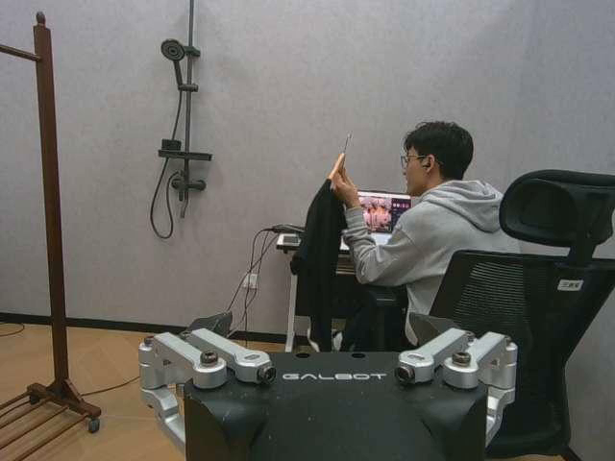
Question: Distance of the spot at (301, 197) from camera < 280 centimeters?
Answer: yes

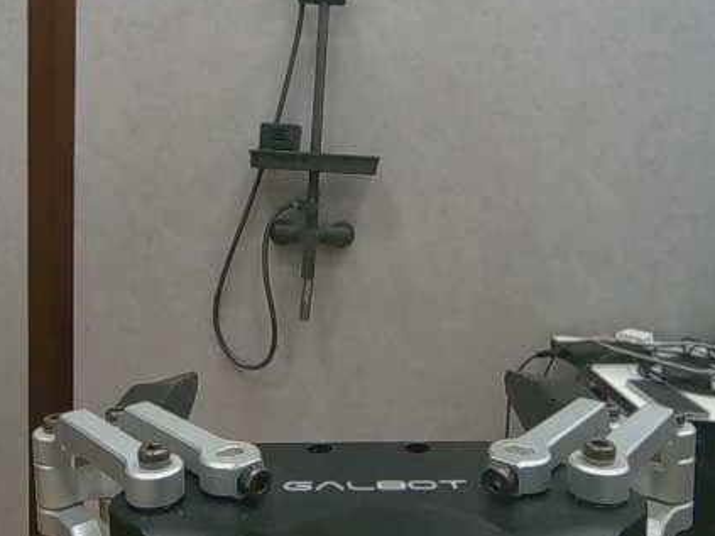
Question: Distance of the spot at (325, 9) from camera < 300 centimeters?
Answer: yes

